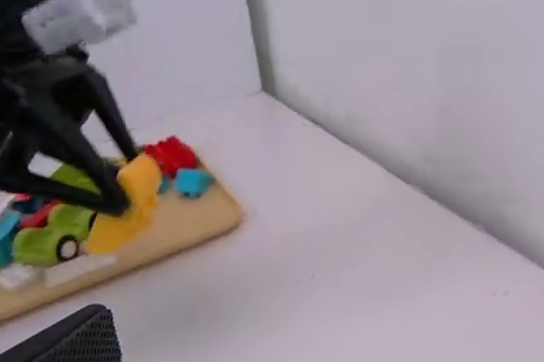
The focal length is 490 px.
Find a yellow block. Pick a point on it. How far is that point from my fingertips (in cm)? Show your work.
Where the fingertips would meet: at (349, 329), depth ≈ 9.5 cm
Yellow block: at (138, 176), depth ≈ 30.5 cm
Forward = object depth - fingertip depth = 30.5 - 9.5 = 21.0 cm
Right of the fingertips ≈ -13.1 cm
Down from the fingertips ≈ -1.9 cm
Total distance = √(forward² + right² + down²) = √(21.0² + (-13.1)² + (-1.9)²) = 24.8 cm
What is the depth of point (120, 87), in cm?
81.2
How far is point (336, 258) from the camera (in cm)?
49.6
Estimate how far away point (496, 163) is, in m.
0.502
